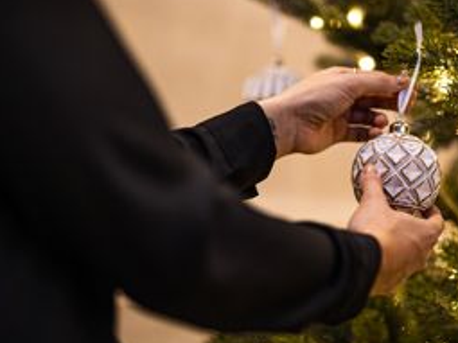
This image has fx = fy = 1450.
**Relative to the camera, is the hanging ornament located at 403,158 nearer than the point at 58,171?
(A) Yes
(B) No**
(B) No

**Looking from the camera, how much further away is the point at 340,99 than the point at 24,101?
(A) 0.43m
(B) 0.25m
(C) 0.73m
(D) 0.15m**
(A) 0.43m

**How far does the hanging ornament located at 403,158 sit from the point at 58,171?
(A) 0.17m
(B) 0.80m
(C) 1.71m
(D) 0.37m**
(D) 0.37m

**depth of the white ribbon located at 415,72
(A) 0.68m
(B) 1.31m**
(B) 1.31m

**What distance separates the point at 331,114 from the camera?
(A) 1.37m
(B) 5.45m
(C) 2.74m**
(A) 1.37m

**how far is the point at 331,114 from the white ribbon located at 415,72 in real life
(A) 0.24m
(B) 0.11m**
(B) 0.11m

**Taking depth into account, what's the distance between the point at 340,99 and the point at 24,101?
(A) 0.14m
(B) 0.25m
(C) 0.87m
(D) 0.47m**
(D) 0.47m

